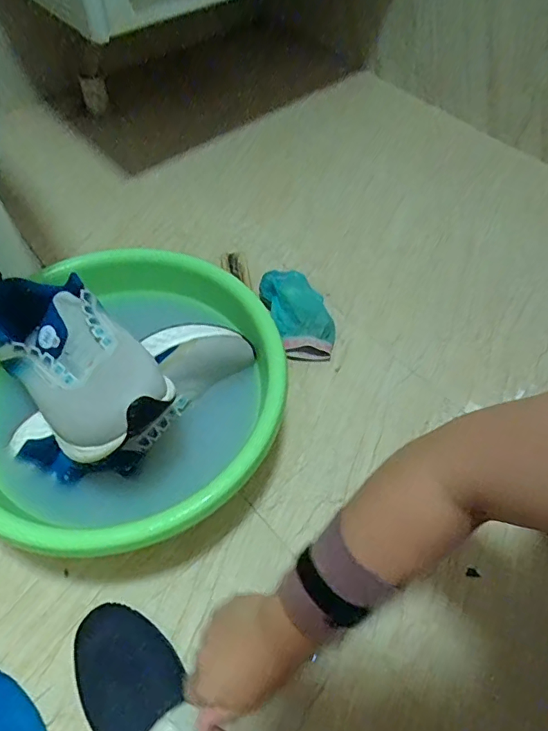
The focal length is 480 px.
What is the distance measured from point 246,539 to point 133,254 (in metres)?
0.374

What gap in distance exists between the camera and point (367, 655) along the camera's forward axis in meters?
0.489

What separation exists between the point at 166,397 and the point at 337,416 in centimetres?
28.8

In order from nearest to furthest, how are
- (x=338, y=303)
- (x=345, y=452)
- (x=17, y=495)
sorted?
(x=17, y=495) → (x=345, y=452) → (x=338, y=303)

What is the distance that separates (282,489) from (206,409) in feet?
0.444

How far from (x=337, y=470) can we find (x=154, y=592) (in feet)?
0.830

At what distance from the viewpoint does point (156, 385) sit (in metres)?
0.415

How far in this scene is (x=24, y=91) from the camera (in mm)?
924

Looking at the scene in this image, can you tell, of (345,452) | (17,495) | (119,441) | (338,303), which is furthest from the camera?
(338,303)

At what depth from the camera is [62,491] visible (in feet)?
1.630

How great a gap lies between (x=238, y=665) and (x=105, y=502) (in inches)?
8.13

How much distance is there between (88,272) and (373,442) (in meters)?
0.428

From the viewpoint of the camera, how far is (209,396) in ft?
1.830

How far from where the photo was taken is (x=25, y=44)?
0.922 meters

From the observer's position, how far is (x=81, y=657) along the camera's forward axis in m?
0.477

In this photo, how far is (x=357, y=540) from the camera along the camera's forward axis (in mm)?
367

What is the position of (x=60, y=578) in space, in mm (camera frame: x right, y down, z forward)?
(-233, 232, 519)

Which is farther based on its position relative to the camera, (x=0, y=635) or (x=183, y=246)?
(x=183, y=246)

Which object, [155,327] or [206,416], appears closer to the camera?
[206,416]

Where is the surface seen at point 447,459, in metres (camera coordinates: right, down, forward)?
(0.124, 0.068, 0.341)

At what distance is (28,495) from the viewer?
0.490 meters

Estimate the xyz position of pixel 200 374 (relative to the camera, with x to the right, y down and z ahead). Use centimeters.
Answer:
(-8.5, 1.1, 54.9)
